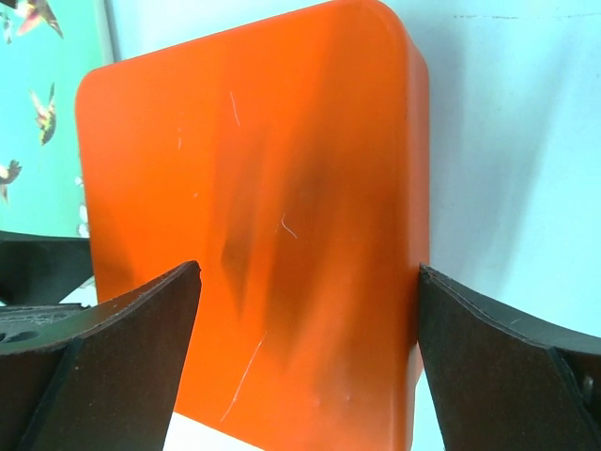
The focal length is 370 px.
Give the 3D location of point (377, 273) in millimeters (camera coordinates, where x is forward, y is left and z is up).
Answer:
(128, -25, -16)

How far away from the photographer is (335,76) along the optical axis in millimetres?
125

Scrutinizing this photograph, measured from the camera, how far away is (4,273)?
220mm

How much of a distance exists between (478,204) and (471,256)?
0.026m

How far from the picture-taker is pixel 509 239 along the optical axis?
17.2cm

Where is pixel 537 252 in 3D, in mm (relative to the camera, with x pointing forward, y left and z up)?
(167, -107, -11)

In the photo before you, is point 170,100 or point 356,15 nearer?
point 356,15

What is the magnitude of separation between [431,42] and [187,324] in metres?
0.167

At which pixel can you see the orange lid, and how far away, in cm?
(272, 216), 14.6 cm

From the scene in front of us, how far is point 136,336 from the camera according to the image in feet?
0.311

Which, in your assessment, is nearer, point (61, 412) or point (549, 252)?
point (61, 412)

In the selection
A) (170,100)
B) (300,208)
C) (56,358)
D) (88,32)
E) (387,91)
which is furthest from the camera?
(88,32)

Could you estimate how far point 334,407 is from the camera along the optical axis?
0.142 m

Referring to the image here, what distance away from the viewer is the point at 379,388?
132mm

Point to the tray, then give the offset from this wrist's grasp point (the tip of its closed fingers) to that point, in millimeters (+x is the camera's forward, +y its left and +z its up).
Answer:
(46, 94), offset (169, 225, 134)

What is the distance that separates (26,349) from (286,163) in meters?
0.099

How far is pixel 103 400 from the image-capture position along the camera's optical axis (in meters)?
0.079

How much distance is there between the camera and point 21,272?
0.223 m

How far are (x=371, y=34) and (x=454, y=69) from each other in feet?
0.242
